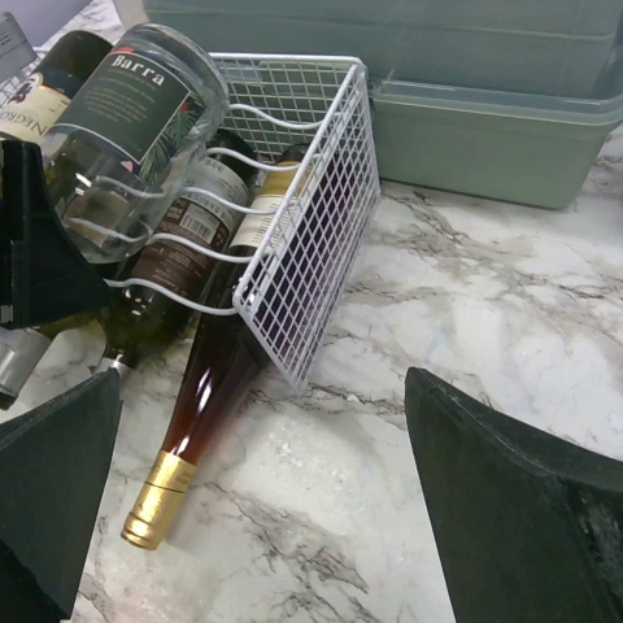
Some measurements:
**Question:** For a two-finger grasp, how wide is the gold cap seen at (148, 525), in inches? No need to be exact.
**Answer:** 1 in.

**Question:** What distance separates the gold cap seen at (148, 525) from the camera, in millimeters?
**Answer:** 339 mm.

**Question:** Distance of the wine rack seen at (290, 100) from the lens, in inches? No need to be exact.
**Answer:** 16 in.

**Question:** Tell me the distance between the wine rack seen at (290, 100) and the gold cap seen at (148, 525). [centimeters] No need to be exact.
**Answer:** 33 cm.

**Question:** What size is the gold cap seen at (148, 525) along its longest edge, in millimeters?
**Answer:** 62 mm.

